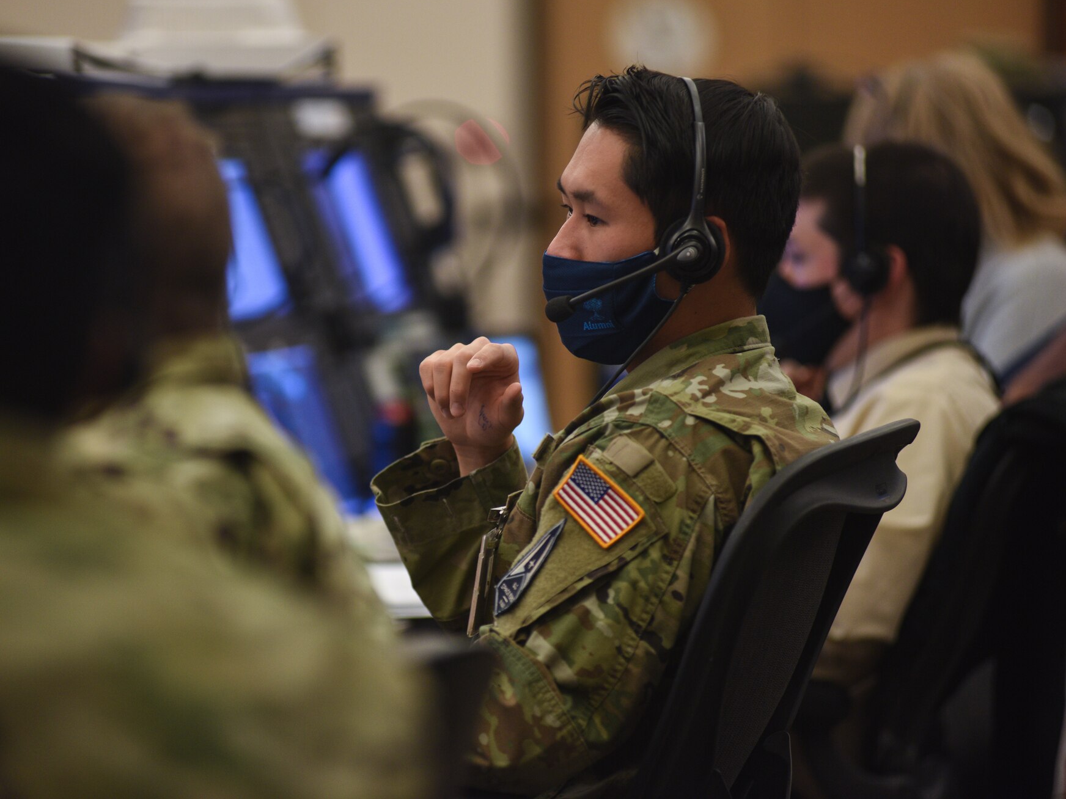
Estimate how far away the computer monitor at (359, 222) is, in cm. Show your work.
Opposite edges: (326, 152), (382, 312)
True size ≈ 23.8 cm
Apparent size = √((382 - 326)² + (312 - 152)²) = 170 px
Focal length ≈ 6630 px
Depth = focal length · true size / apparent size = 6630 · 23.8 / 170 = 928.2 cm
